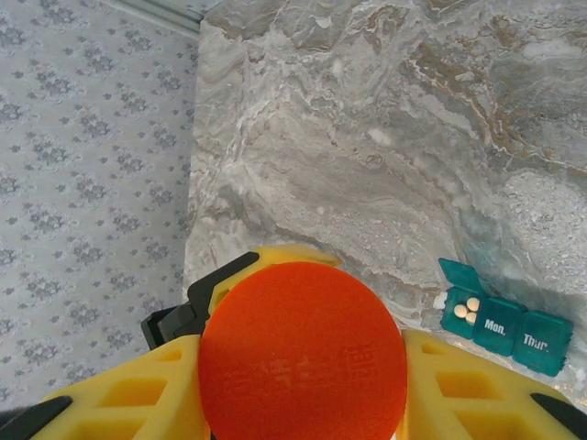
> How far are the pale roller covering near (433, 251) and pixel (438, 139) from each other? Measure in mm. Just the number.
Pale roller covering not visible
